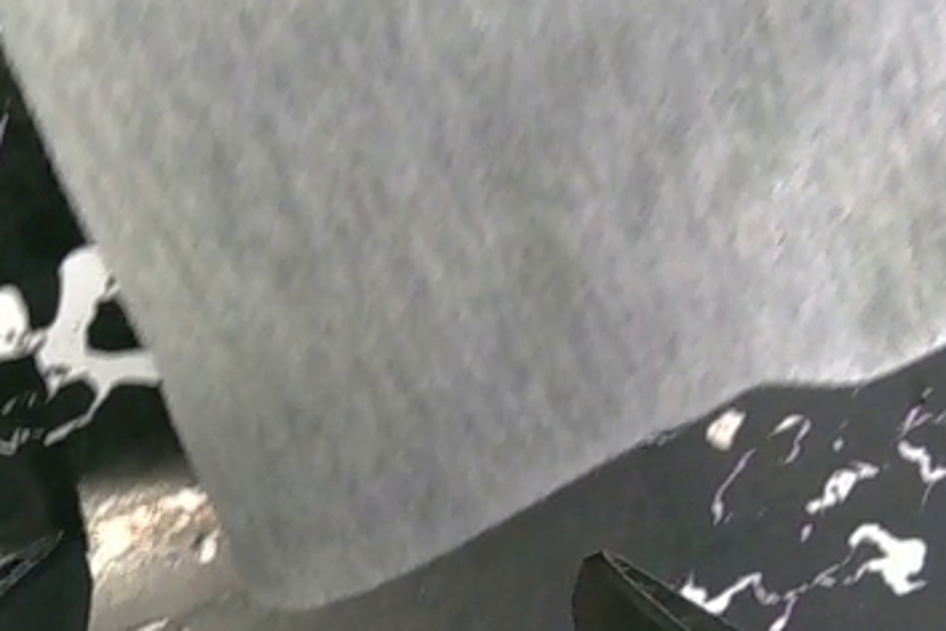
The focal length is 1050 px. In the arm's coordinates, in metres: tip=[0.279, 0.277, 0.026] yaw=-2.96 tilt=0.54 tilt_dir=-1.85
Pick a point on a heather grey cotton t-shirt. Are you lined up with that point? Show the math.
Heather grey cotton t-shirt: pixel (498, 129)
Going straight down, the gripper lands at: (317, 571)
Error right in the picture ~ 0.021 m
Error up in the picture ~ 0.061 m
Picture right, in the arm's axes = (cos(yaw), sin(yaw)) = (cos(-2.96), sin(-2.96)) = (-0.984, -0.181)
Picture up, in the arm's axes = (-sin(yaw), cos(yaw)) = (0.181, -0.984)
Move = error right * picture right + error up * picture up = 0.021 * (-0.984, -0.181) + 0.061 * (0.181, -0.984) = (-0.010, -0.064) m
New position = tip + move = (0.279, 0.277) + (-0.010, -0.064) = (0.269, 0.213) m
Length of the move = sqrt((-0.010)**2 + (-0.064)**2) = 0.065 m
Lined up (within 0.02 m)? 0.065 >= 0.02, so no
